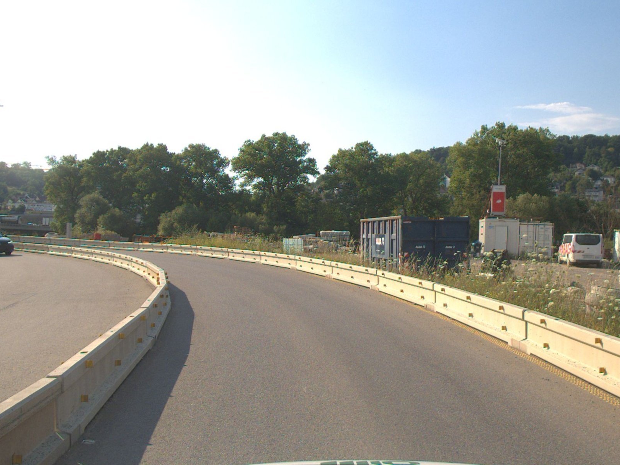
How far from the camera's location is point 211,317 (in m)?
11.2

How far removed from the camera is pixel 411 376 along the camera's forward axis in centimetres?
664

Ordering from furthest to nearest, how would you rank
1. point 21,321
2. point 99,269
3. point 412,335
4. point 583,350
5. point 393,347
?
1. point 99,269
2. point 21,321
3. point 412,335
4. point 393,347
5. point 583,350

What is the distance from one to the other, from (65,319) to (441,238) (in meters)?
13.6

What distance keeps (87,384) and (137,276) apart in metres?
16.4

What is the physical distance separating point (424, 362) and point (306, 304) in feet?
20.0

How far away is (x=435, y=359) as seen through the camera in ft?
24.6

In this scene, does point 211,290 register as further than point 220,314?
Yes

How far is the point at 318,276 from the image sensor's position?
20372 millimetres

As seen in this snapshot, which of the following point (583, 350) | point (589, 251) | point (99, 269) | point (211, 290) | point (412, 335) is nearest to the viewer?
point (583, 350)

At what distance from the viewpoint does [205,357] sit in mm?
7648

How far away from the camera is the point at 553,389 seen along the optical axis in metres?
5.96

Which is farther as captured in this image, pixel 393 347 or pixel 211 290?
pixel 211 290

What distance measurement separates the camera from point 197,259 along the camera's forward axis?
3097 centimetres

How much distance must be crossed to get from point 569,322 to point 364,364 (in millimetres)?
2993

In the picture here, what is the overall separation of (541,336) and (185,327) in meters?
5.43

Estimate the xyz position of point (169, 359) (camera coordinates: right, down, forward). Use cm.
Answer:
(-168, 145, 759)

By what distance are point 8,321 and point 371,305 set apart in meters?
6.79

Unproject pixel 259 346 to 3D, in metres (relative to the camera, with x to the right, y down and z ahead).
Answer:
(-0.66, 1.44, 8.33)

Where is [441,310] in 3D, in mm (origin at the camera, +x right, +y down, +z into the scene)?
(2431, 1381, 11432)

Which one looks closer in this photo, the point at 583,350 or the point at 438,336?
the point at 583,350

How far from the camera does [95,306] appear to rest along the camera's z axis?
13.3 meters

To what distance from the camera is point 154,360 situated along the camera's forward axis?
7.61 meters
